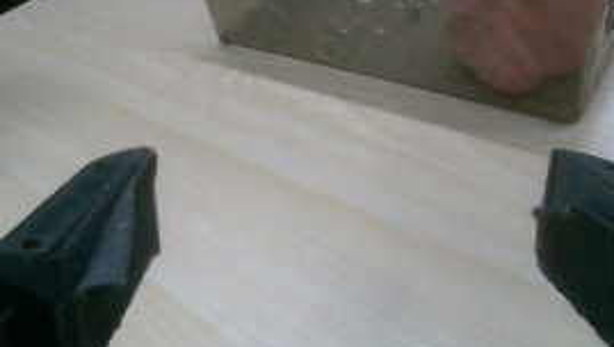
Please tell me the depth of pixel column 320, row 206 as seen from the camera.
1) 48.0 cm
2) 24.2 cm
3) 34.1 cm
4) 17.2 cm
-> 2
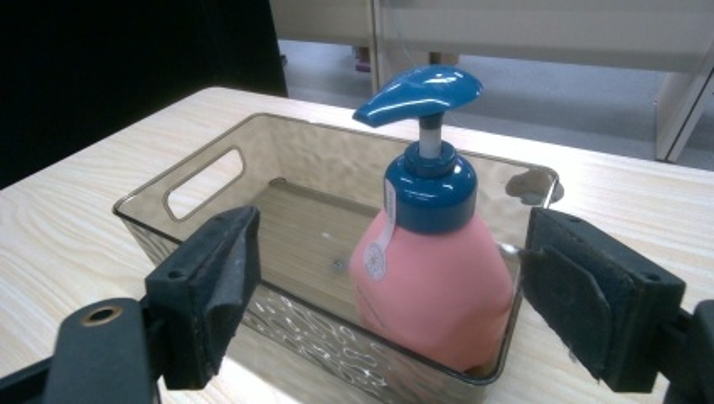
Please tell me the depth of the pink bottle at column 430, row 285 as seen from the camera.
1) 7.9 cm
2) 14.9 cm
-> 2
